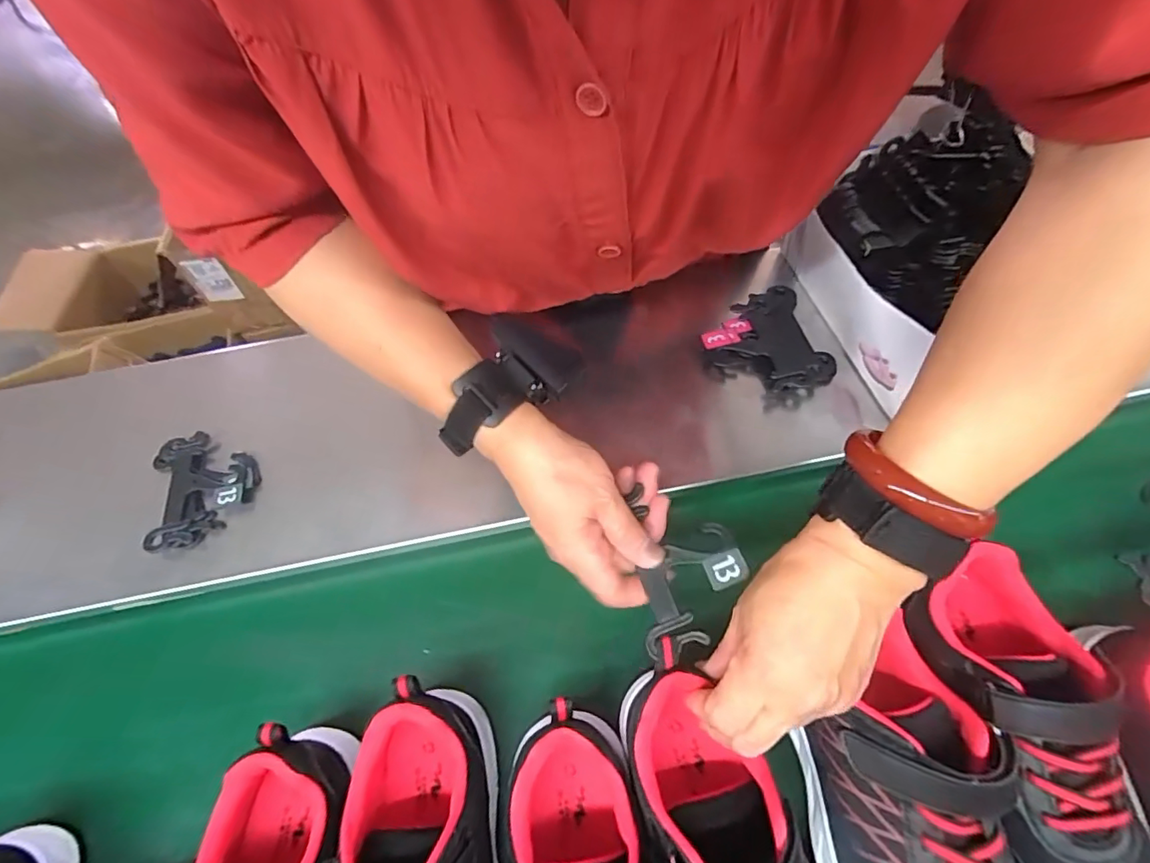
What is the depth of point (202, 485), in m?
0.42
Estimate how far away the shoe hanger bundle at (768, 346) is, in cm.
46.4
